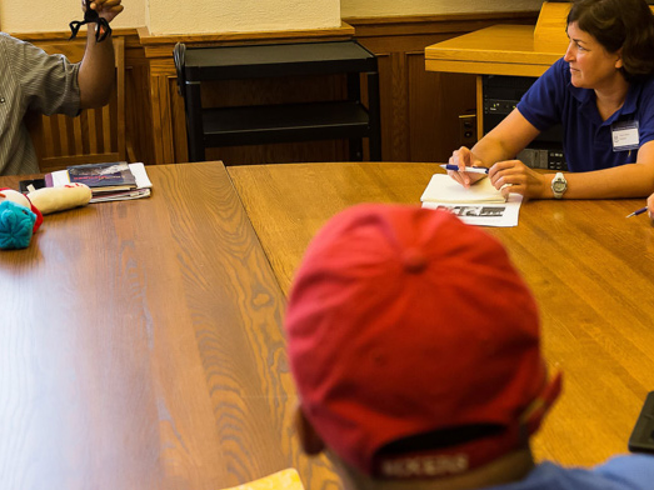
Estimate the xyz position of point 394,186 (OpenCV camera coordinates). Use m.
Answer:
(0.15, -0.13, 2.43)

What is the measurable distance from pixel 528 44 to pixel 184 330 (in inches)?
98.2

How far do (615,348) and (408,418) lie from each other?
941 mm

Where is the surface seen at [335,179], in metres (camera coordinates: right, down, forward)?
(0.02, -0.15, 2.53)

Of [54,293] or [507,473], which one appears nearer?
[507,473]

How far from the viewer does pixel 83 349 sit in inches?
65.5

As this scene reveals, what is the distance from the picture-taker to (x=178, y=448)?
1.35 metres

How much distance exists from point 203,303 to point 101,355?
22cm

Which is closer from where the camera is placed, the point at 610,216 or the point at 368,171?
the point at 610,216

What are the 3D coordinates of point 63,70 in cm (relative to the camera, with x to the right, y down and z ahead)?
(-74, -50, 318)

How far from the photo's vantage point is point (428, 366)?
0.63 metres

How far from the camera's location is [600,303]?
1.68 metres

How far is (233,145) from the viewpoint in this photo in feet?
12.2

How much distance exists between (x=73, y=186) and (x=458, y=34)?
2.42m

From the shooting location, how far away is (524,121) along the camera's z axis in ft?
8.93

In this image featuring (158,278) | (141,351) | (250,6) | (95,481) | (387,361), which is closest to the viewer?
(387,361)

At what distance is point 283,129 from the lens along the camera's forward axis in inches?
142

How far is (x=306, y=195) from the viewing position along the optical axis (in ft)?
7.91

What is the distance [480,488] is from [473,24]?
3.91 meters

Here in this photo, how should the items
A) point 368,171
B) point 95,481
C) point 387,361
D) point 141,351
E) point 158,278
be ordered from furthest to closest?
point 368,171, point 158,278, point 141,351, point 95,481, point 387,361

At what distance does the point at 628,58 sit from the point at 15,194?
1.36m

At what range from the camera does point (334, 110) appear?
3829 mm
